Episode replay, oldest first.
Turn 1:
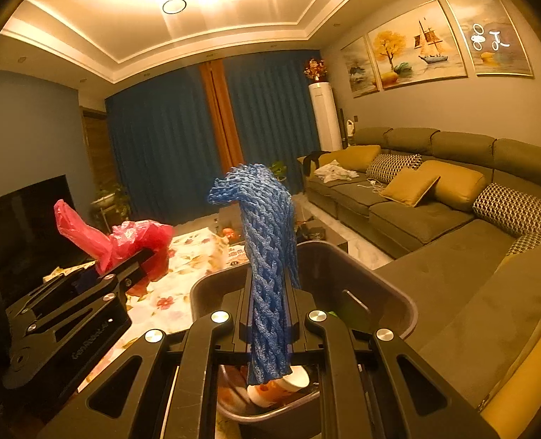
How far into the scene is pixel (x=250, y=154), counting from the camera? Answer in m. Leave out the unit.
3.10

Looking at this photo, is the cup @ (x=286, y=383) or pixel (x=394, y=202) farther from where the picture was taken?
pixel (x=394, y=202)

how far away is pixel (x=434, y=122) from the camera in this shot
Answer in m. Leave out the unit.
1.45

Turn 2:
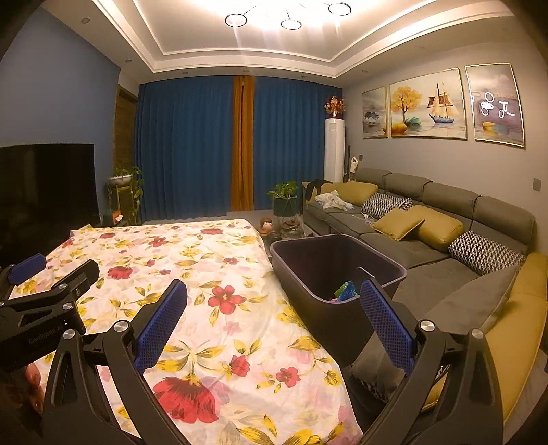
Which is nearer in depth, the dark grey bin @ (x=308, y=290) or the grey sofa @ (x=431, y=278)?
dark grey bin

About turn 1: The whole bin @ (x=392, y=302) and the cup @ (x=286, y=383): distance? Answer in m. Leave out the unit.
0.15

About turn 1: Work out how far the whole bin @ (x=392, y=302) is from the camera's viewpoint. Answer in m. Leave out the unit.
0.21

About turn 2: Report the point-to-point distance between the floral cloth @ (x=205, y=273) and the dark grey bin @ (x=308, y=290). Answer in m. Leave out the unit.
0.23

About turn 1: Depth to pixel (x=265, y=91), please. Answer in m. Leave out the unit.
2.86

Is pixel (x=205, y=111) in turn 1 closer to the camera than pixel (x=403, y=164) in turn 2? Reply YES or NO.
NO

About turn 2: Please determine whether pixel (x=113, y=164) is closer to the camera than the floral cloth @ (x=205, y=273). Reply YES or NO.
NO

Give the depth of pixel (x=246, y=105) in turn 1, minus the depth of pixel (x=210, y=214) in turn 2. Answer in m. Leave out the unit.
-0.44

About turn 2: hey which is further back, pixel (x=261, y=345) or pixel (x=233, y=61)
pixel (x=233, y=61)

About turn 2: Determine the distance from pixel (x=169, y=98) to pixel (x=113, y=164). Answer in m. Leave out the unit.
1.44

